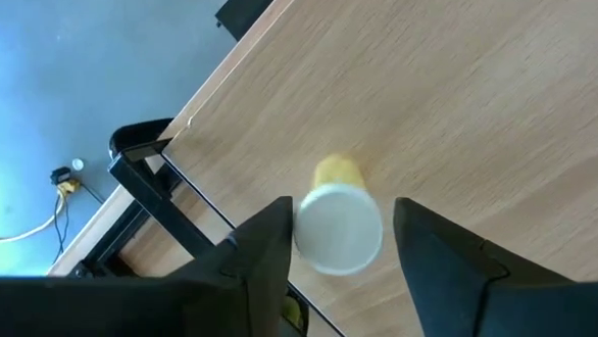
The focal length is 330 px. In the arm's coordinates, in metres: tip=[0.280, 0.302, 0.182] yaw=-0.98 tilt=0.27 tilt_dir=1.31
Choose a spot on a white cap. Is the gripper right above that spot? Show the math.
White cap: at (339, 224)
Where the gripper would land: (350, 213)
Error right in the picture ≈ -0.002 m
Error up in the picture ≈ 0.001 m
Picture right, in the arm's axes = (cos(yaw), sin(yaw)) = (cos(-0.98), sin(-0.98)) = (0.557, -0.830)
Picture up, in the arm's axes = (-sin(yaw), cos(yaw)) = (0.830, 0.557)
Move = error right × picture right + error up × picture up = -0.002 × (0.557, -0.830) + 0.001 × (0.830, 0.557) = (0.000, 0.002) m
Target = tip + move = (0.280, 0.302) + (0.000, 0.002) = (0.280, 0.304) m
Distance to move = √(0.000² + 0.002²) = 0.002 m
Lined up (within 0.02 m)? 0.002 < 0.02, so yes
